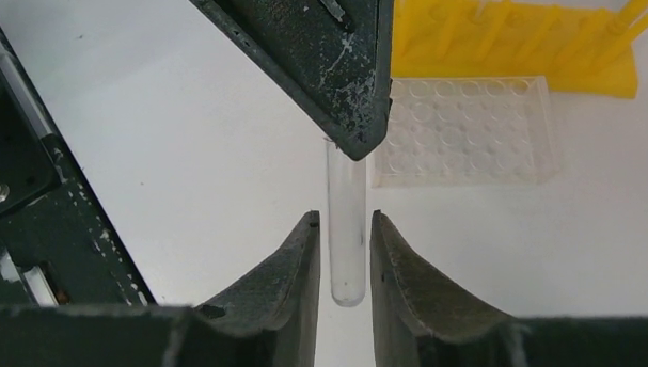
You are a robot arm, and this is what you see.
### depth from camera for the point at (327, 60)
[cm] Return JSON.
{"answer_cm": 11.7}

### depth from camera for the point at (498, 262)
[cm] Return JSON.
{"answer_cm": 32.2}

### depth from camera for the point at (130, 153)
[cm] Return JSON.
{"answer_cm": 35.4}

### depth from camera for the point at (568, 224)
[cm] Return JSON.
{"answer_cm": 33.0}

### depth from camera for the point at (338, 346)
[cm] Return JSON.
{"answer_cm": 30.8}

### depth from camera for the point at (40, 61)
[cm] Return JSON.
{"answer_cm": 38.0}

